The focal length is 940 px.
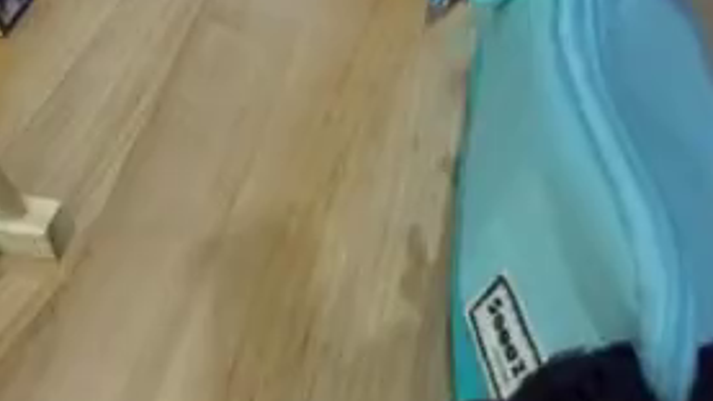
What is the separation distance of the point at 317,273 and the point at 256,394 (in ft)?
0.155

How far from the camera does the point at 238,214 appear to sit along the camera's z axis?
0.332 metres

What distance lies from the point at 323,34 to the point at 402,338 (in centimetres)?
14.6

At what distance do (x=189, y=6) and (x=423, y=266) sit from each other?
16.5cm

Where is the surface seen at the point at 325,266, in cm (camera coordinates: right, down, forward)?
(-1.0, 2.2, 31.3)

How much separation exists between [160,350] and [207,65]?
0.129 m

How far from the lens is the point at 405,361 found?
287 mm

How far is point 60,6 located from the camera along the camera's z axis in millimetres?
411

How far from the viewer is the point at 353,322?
29.8 centimetres

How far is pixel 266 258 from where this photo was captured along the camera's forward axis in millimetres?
318

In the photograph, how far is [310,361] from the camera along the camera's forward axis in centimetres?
29.1

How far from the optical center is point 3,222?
0.319 metres

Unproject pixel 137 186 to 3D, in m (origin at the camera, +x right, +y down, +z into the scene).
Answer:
(-0.077, -0.004, 0.344)

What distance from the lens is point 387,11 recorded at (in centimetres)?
39.1

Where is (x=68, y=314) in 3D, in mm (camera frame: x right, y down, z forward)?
(-93, 38, 312)

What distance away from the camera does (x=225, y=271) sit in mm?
317
